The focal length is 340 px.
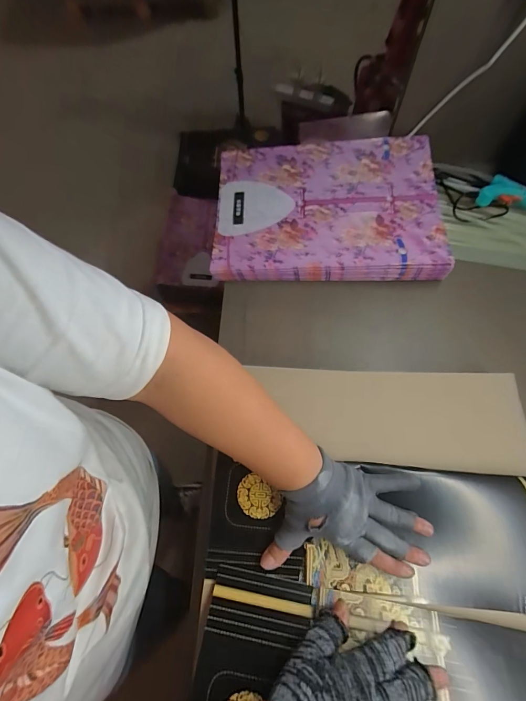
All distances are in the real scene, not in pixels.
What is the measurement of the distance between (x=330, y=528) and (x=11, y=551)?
0.933 feet

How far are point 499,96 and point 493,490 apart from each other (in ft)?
2.00

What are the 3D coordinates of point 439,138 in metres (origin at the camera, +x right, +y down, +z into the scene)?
(0.329, -0.397, 0.632)

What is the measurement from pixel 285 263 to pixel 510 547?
1.544 ft

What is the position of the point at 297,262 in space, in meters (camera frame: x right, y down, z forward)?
(0.057, -0.147, 0.561)

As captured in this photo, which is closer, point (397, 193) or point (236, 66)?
point (397, 193)

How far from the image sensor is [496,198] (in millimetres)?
595

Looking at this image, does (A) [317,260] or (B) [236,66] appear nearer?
(A) [317,260]

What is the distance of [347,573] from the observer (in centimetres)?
37.9

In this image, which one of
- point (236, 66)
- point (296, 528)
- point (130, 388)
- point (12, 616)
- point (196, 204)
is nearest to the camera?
point (12, 616)

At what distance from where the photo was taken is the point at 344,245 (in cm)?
56.5

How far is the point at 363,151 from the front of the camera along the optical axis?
0.64 m

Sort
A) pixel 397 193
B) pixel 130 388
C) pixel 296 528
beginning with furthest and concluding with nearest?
pixel 397 193, pixel 296 528, pixel 130 388

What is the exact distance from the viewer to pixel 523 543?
0.37 m

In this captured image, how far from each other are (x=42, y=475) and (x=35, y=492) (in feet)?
0.04

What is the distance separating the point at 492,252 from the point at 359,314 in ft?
0.97

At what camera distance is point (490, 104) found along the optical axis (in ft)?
1.86

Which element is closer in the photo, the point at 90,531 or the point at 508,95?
the point at 90,531

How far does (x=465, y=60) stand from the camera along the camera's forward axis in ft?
1.65

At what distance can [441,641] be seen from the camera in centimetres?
34.2

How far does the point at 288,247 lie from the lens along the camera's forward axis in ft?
1.90

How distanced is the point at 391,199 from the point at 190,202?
3.172 feet

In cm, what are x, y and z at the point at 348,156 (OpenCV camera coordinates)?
(16.3, -36.9, 64.3)
